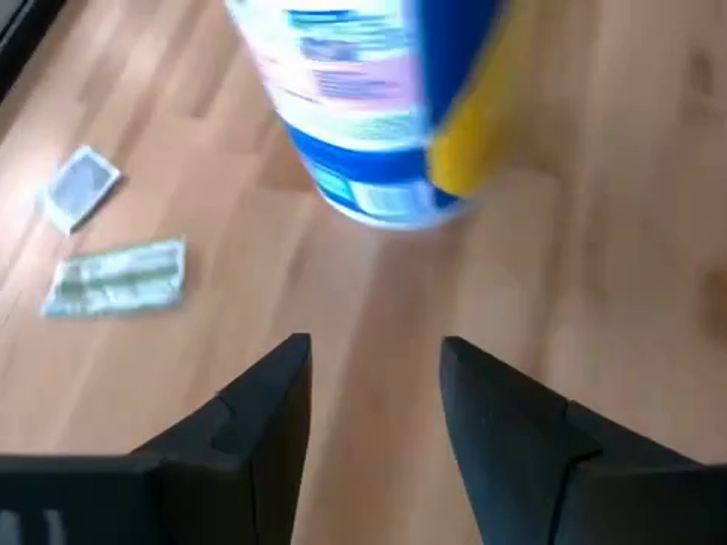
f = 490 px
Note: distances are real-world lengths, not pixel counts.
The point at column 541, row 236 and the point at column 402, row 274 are 8 centimeters apart.
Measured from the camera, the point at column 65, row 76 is 39 centimeters away.
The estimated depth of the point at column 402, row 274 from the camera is 27 centimeters.
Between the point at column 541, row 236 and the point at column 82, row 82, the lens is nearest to the point at column 541, row 236.
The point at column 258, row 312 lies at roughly 27 centimeters from the camera.
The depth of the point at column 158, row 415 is 26 centimeters.
